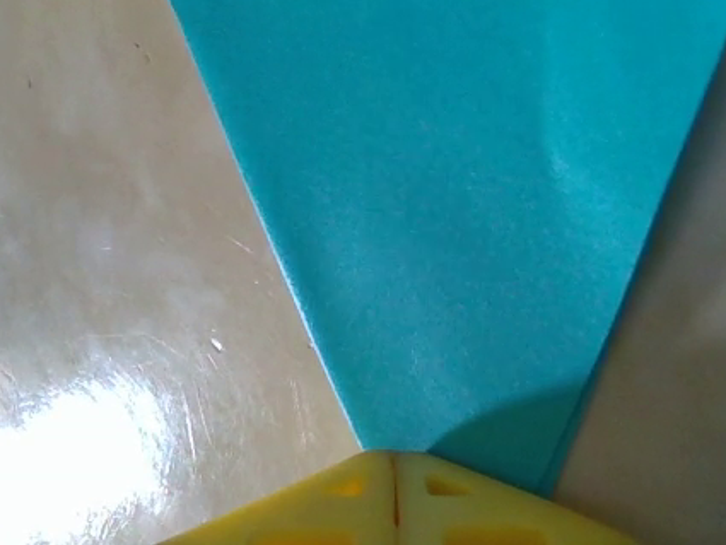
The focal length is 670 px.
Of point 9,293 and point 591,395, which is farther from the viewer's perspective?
point 9,293

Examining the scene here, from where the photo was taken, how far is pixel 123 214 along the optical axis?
0.13 m

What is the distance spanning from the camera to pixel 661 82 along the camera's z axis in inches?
2.35

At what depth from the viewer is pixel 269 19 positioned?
0.09 metres

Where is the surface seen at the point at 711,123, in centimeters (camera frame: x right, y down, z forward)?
(3.2, -1.4, 5.9)

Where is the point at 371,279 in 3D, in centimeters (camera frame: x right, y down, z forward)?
(0.1, 0.1, 9.0)

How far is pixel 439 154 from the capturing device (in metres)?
0.08

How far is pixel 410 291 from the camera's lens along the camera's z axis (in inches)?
3.39

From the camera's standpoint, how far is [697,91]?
0.06 m

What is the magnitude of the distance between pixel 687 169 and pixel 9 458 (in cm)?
19.7

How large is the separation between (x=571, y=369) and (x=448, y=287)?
17 millimetres

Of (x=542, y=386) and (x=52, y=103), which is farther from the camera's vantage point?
(x=52, y=103)

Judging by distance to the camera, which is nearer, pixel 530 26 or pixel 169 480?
pixel 530 26

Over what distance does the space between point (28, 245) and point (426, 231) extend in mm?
111

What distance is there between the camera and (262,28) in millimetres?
91

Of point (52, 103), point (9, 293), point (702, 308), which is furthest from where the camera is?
point (9, 293)

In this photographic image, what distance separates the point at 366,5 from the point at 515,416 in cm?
5.2

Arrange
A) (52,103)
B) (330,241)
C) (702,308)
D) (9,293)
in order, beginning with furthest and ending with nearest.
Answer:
(9,293)
(52,103)
(330,241)
(702,308)

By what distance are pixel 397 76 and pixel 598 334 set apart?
3.7 centimetres

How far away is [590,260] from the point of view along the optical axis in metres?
0.07

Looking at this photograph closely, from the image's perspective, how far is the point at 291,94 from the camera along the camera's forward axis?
0.297 ft

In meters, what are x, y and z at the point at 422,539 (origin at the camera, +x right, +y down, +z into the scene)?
(0.006, 0.027, 0.069)

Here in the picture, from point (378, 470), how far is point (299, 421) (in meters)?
0.03
